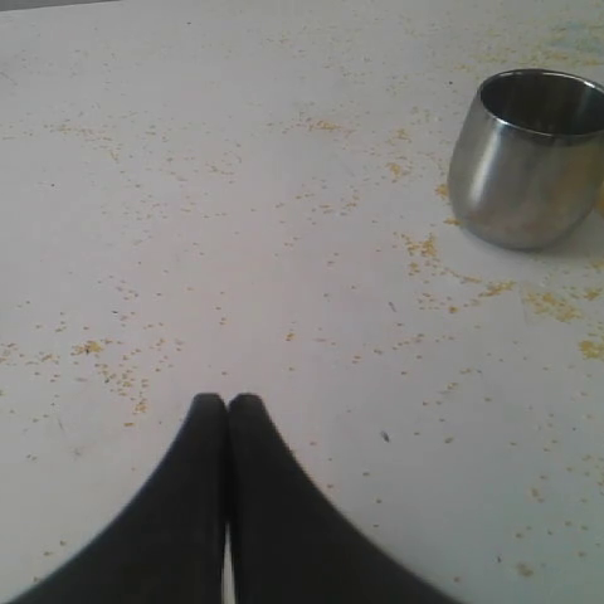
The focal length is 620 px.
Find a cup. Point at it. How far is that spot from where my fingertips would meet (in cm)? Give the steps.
Where the fingertips would meet: pixel (228, 439), depth: about 12.0 cm
Cup: pixel (536, 145), depth: about 29.2 cm
Ahead = object depth - fingertip depth = 29.2 - 12.0 = 17.2 cm
Right of the fingertips: about 14.6 cm
Down from the fingertips: about -9.2 cm
Distance = sqrt(ahead^2 + right^2 + down^2) = sqrt(17.2^2 + 14.6^2 + (-9.2)^2) = 24.4 cm
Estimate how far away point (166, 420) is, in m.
0.272
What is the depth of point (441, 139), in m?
0.428
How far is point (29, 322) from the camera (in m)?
0.322
